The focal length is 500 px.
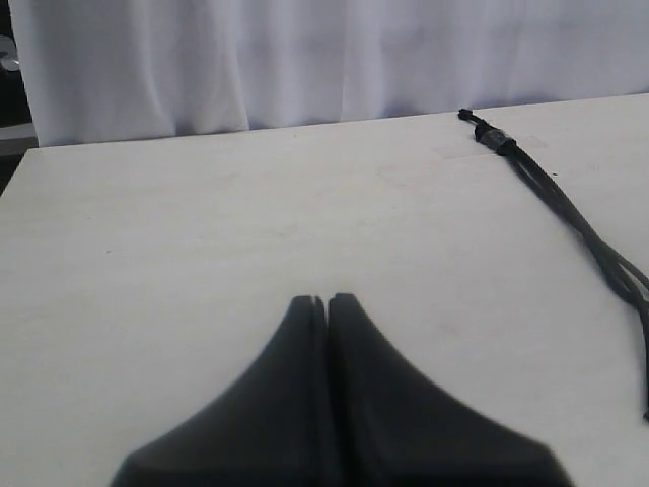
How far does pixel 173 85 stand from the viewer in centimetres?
62.4

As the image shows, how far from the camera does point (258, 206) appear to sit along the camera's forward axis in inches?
20.86

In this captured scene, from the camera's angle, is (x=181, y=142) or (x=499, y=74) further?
(x=499, y=74)

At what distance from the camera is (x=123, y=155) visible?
24.47 inches

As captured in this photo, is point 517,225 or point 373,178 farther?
point 373,178

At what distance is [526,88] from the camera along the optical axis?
75.0 centimetres

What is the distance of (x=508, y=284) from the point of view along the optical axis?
0.432 metres

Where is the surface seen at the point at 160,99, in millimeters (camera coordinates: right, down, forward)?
(-203, -152, 629)

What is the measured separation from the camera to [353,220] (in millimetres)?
510

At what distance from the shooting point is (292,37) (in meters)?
0.627

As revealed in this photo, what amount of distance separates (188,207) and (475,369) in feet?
1.068

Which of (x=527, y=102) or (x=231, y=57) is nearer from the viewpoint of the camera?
(x=231, y=57)

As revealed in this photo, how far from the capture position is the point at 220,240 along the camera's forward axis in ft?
1.576

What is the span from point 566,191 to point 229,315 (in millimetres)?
394

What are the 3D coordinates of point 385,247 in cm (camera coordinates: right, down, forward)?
(6.0, 2.5, 47.5)

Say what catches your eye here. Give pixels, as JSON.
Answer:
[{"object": "cord", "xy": [579, 217]}]

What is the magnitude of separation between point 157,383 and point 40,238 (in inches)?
8.87
